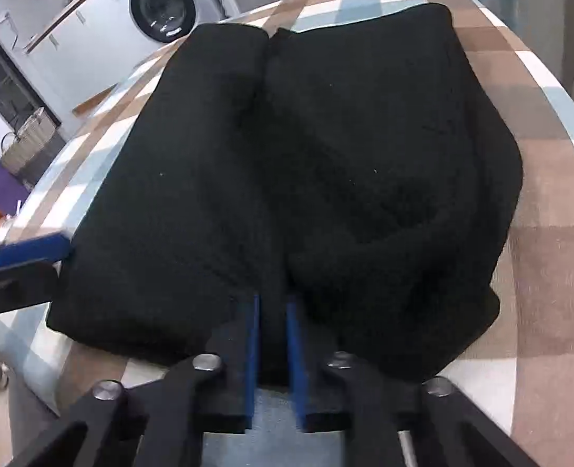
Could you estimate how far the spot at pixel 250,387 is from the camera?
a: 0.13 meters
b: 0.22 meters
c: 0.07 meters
c

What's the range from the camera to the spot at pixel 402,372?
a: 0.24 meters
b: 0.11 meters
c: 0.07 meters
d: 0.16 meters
b

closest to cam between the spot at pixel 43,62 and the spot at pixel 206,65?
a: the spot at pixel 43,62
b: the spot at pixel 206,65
b

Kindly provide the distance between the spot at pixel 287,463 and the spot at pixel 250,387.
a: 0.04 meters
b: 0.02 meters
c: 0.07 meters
c

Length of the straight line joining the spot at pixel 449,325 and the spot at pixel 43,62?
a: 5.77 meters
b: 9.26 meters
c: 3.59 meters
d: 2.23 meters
c

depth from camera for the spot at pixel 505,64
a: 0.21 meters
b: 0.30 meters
a

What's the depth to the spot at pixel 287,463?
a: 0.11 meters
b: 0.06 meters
a

